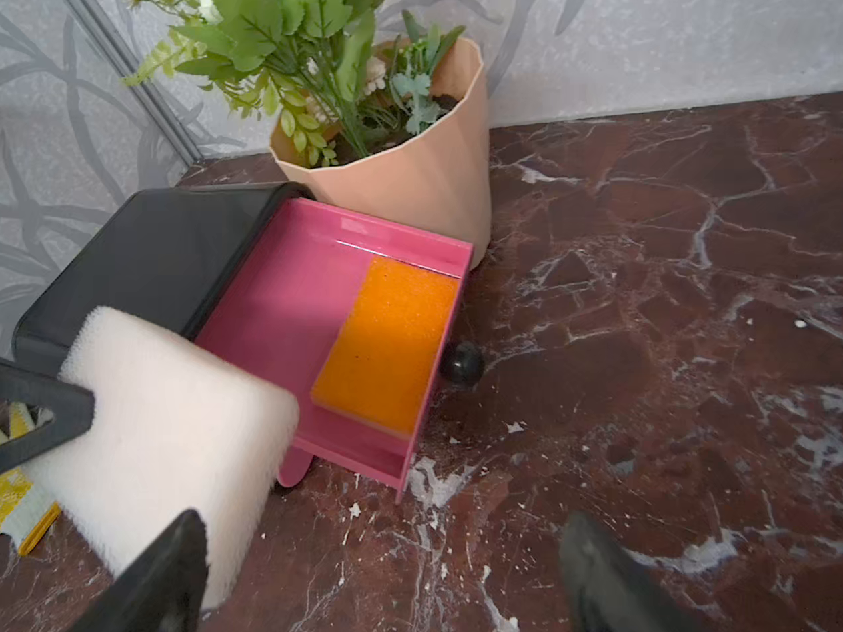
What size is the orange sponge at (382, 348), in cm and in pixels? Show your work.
Real span ~ 11.4 cm
Endpoints: (360, 419), (410, 265)
Span in pixels = sqrt((410 - 360)**2 + (419 - 265)**2) = 162 px
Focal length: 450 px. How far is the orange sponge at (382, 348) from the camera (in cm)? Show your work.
Depth = focal length * real span / span in pixels = 450 * 11.4 / 162 = 31.7 cm
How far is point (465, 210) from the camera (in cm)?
40.6
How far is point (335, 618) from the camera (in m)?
0.315
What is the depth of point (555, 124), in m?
0.576
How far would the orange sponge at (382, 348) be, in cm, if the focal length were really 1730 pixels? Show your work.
Depth = focal length * real span / span in pixels = 1730 * 11.4 / 162 = 121.7 cm
